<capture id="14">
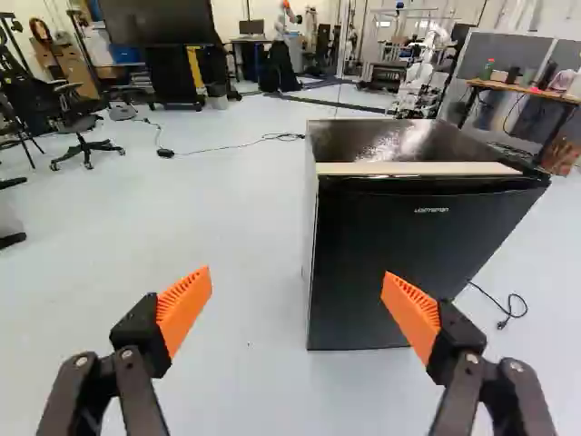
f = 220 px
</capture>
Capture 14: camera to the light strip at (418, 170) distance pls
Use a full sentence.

The depth of the light strip at (418, 170) is 44.5 centimeters.

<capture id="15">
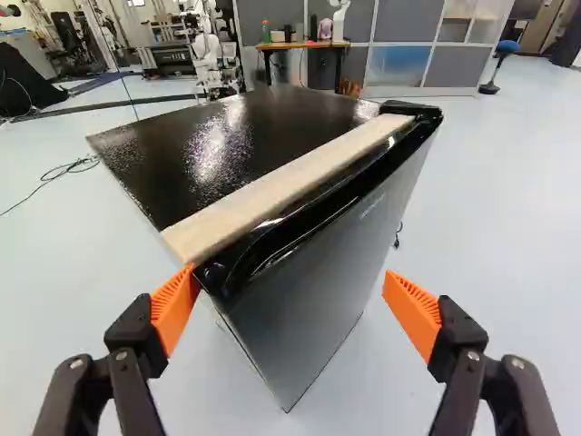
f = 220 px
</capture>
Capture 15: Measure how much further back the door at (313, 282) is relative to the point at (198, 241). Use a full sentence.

How much farther the door at (313, 282) is than the point at (198, 241) from the camera: 10.9 centimeters.

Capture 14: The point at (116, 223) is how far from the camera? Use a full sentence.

Measured from the camera, the point at (116, 223) is 151.8 centimeters away.

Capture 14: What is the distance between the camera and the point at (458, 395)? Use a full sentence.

The distance between the lens and the point at (458, 395) is 8.7 centimeters.

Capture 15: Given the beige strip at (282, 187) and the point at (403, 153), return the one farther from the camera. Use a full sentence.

When the beige strip at (282, 187) and the point at (403, 153) are compared by camera distance, the farther is the point at (403, 153).

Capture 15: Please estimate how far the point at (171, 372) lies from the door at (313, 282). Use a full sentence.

A string stretched from the point at (171, 372) to the door at (313, 282) would measure 81.4 centimeters.

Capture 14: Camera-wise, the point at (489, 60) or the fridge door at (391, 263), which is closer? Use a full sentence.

Between the point at (489, 60) and the fridge door at (391, 263), the one closer to the camera is the fridge door at (391, 263).

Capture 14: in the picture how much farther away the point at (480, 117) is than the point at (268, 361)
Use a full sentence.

The camera's distance to the point at (480, 117) is greater than its distance to the point at (268, 361) by 201.4 centimeters.

